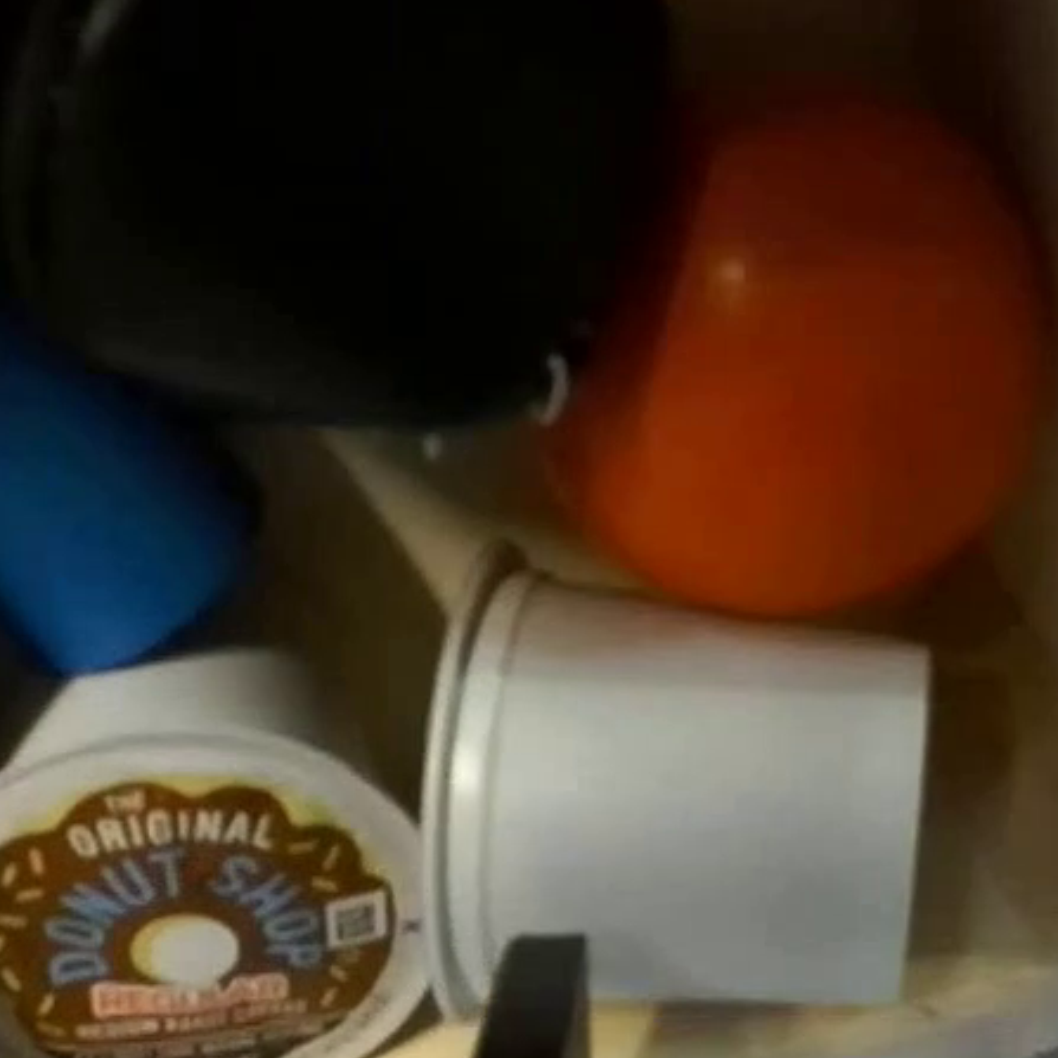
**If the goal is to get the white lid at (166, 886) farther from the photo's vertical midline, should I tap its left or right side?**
Right.

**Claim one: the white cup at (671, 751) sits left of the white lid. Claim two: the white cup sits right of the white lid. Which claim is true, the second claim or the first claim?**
The second claim.

